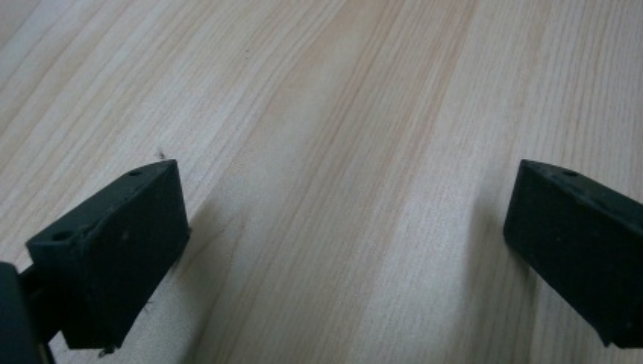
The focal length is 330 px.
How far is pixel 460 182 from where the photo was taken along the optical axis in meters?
0.102

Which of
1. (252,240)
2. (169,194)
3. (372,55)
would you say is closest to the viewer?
(169,194)

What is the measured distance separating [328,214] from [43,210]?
8.4 cm

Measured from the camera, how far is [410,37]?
0.407 ft

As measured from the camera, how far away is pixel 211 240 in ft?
0.308

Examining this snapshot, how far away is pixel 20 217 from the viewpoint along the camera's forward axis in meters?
0.096

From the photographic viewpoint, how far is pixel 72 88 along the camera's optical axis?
0.113 m

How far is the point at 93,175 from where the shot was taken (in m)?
0.101

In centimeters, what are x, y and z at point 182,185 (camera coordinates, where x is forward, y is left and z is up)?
(10.0, 4.2, -0.1)

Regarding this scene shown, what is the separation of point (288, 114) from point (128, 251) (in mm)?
66

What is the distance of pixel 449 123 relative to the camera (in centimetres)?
11.0

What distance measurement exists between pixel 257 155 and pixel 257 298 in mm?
43

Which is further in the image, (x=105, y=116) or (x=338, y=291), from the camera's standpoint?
(x=105, y=116)

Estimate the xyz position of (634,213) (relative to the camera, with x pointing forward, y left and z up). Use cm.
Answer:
(5.8, -5.6, -0.5)

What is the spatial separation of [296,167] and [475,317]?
0.065 meters

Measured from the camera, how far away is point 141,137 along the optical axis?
10.6 cm

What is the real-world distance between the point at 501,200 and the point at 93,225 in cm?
10.3

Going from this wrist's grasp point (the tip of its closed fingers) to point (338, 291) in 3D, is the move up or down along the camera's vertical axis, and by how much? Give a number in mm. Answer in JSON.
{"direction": "down", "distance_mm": 28}

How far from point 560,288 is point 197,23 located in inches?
5.55

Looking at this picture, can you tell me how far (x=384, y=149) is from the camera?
0.347 feet

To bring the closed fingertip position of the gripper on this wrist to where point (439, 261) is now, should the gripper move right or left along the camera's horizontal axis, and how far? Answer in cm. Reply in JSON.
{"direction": "right", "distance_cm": 2.3}

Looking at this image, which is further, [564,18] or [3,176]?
[564,18]

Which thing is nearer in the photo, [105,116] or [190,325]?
[190,325]

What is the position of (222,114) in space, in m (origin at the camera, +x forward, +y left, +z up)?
(0.110, 0.033, 0.023)

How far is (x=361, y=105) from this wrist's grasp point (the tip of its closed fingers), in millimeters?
28

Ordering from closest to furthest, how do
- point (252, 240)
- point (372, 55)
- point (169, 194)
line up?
point (169, 194)
point (252, 240)
point (372, 55)

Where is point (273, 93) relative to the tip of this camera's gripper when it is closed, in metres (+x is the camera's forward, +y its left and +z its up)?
(0.002, 0.026, 0.033)
